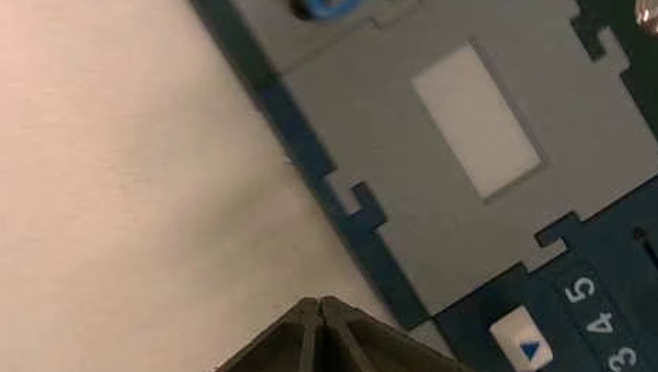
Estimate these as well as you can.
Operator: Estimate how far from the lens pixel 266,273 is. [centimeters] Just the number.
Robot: 20.9
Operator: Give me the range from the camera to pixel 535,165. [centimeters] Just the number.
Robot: 20.1
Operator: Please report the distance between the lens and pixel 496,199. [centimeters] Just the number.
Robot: 20.1
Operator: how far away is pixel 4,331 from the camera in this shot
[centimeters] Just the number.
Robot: 20.5
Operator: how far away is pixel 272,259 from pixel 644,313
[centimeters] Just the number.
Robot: 12.3
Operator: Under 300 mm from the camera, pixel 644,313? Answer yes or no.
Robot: yes
